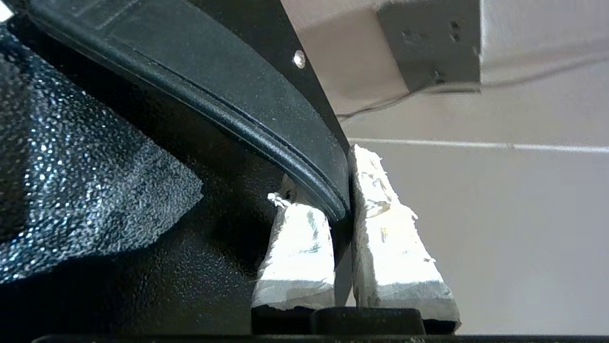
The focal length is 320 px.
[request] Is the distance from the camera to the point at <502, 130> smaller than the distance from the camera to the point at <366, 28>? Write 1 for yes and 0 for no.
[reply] 0
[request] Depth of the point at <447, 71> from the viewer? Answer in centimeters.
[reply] The camera is 37.9 centimetres from the point at <447, 71>.
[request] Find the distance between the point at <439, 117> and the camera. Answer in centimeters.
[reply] The point at <439, 117> sits about 50.5 centimetres away.
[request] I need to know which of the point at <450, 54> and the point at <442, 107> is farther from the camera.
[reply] Farther: the point at <442, 107>
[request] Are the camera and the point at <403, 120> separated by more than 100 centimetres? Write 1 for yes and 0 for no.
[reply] 0
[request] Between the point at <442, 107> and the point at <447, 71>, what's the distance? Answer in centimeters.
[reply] My estimate is 10.3 centimetres.
